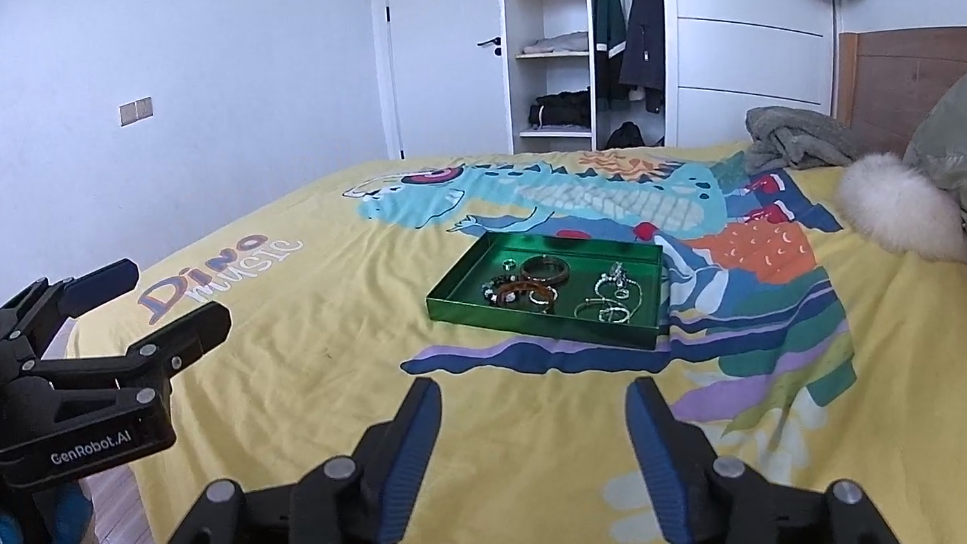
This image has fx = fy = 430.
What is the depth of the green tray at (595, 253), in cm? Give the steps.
Real size: about 31.3 cm
Opposite edges: (445, 275), (660, 297)
Apparent size = sqrt((660 - 445)^2 + (297 - 275)^2) = 216 px
Distance = focal length * real size / apparent size = 430 * 31.3 / 216 = 62.3 cm
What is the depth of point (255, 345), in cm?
50.2
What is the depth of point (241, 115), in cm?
163.6
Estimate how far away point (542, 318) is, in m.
0.512
